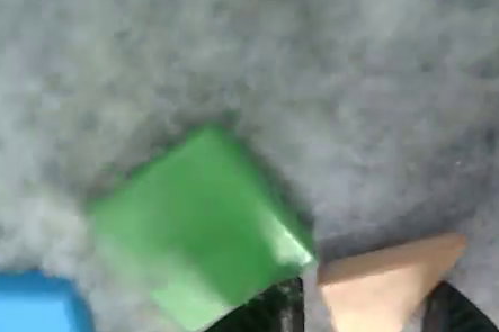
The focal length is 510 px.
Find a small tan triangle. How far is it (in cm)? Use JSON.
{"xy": [377, 294], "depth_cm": 11.3}
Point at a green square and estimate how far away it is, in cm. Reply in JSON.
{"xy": [201, 226], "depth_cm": 10.3}
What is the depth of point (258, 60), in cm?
9.4
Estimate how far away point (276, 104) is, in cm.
9.9
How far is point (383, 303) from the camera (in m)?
0.114
